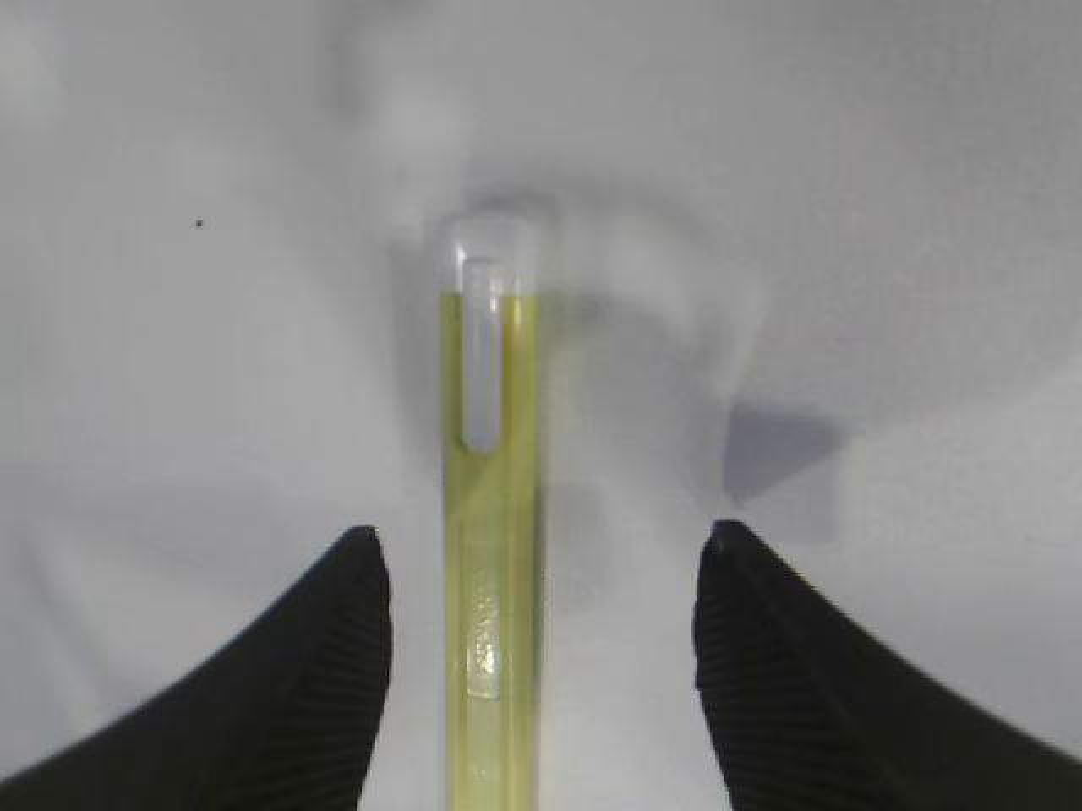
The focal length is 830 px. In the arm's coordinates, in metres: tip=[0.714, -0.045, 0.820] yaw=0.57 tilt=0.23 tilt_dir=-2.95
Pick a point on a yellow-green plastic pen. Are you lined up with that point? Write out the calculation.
Yellow-green plastic pen: pixel (492, 556)
Where the gripper would land: (563, 474)
Offset right in the image ≈ -0.011 m
Offset up in the image ≈ -0.014 m
Image right, in the arm's axes = (cos(yaw), sin(yaw)) = (cos(0.57), sin(0.57)) = (0.842, 0.540)
Image up, in the arm's axes = (-sin(yaw), cos(yaw)) = (-0.540, 0.842)
Move = offset right * image right + offset up * image up = -0.011 * (0.842, 0.540) + (-0.014) * (-0.540, 0.842) = (-0.002, -0.018) m
New position = tip + move = (0.714, -0.045) + (-0.002, -0.018) = (0.712, -0.063) m
Distance to move = sqrt((-0.002)^2 + (-0.018)^2) = 0.018 m
Lined up (within 0.02 m)? 0.018 < 0.02, so yes
